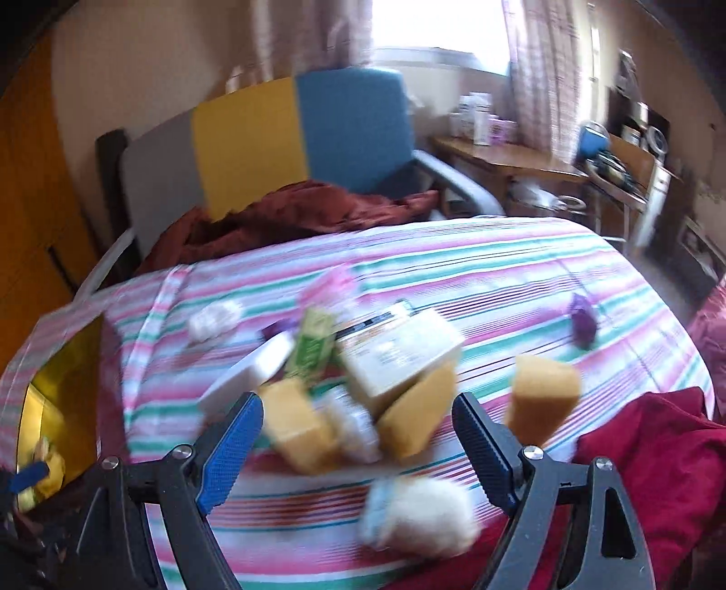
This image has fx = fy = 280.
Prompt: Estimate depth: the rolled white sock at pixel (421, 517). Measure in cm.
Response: 13.6 centimeters from the camera.

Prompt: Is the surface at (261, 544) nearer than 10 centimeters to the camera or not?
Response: No

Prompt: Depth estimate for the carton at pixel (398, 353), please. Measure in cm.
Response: The depth is 22.6 centimeters.

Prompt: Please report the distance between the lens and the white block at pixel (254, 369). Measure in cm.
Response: That's 19.4 centimeters.

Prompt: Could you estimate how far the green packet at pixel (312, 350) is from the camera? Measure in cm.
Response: The depth is 24.4 centimeters.

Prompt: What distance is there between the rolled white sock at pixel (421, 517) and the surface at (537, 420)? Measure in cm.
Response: Roughly 10.6 centimeters.

